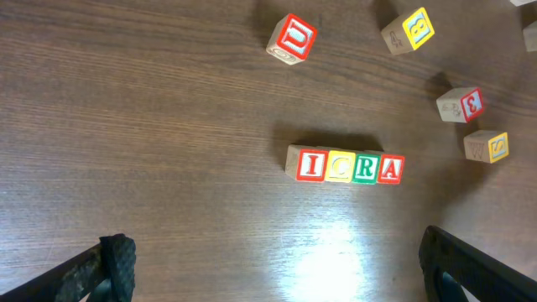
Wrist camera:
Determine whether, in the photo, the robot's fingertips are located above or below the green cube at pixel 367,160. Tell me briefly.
In the photo, the robot's fingertips are below the green cube at pixel 367,160.
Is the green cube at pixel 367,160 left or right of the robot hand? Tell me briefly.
Confirmed: right.
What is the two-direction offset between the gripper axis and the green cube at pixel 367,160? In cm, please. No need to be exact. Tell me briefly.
You'd move 10 centimeters right and 6 centimeters down.
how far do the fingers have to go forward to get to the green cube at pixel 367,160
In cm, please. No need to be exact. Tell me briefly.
It's 17 centimeters.
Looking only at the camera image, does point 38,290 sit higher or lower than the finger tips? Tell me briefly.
Point 38,290 is lower in the camera image.
